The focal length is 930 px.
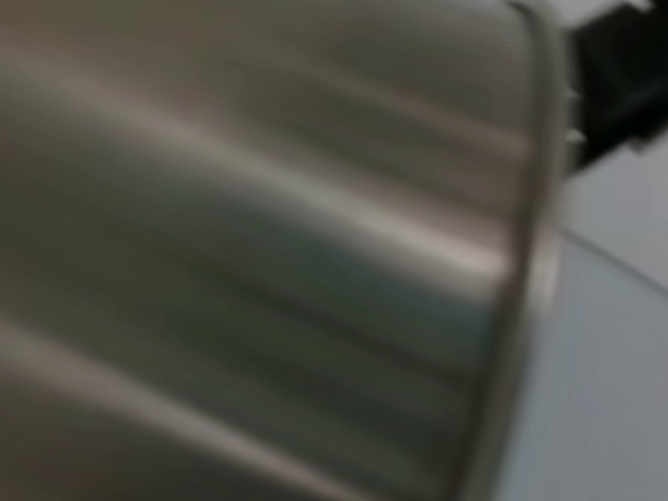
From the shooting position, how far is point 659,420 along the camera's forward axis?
65.0 centimetres

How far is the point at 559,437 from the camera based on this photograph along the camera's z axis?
25.73 inches

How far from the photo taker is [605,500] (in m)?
0.649

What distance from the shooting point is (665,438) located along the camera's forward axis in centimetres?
64.5
